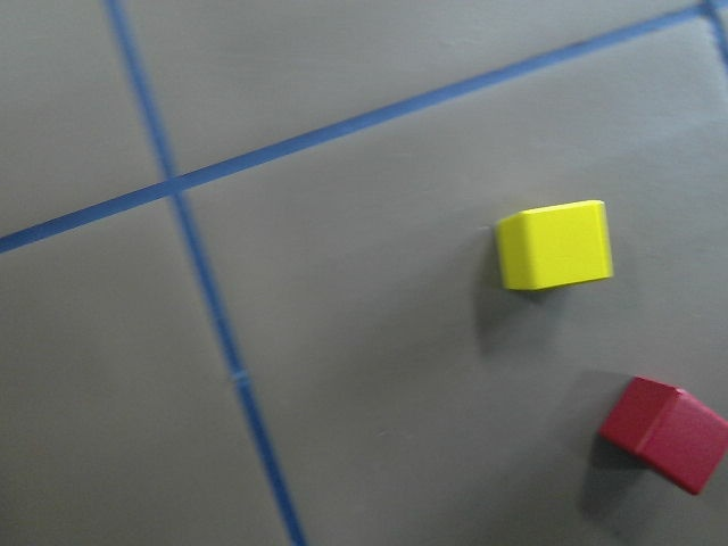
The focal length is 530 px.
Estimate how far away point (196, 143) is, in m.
0.35
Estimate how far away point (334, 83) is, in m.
0.36
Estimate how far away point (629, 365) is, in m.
0.37
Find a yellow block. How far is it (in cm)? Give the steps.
Location: (552, 247)
Opposite edges: (500, 254), (607, 237)
Span in pixels = sqrt((607 - 500)^2 + (254 - 237)^2) = 108 px
Physical span: about 6.7 cm
Depth = focal length * physical span / span in pixels = 530 * 6.7 / 108 = 32.9 cm
